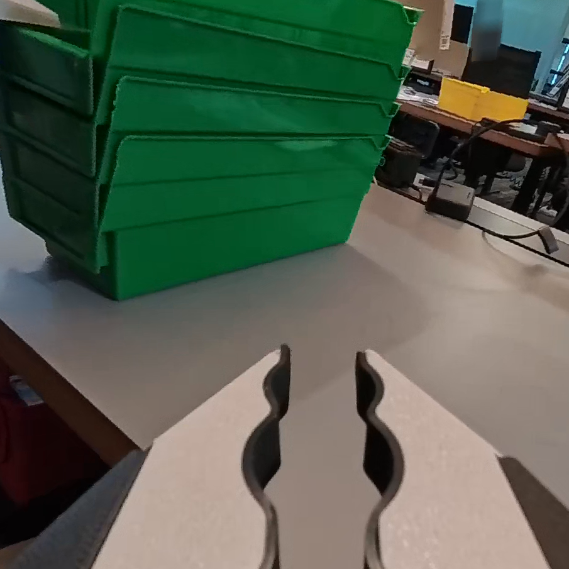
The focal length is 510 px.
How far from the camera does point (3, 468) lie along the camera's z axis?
97.5 cm

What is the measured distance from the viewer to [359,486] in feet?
0.735

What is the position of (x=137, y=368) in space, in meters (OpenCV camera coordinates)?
(-0.078, 0.051, 0.280)

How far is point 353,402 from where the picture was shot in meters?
0.284

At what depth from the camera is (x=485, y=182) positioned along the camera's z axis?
2221 millimetres

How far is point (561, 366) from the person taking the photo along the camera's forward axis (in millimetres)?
374

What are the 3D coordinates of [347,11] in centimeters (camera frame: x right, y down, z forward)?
(4.6, -17.2, 38.8)

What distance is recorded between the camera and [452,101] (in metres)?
2.077

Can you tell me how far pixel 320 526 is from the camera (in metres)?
0.198

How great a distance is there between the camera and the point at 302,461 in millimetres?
233

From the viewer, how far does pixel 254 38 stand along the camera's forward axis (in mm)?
335
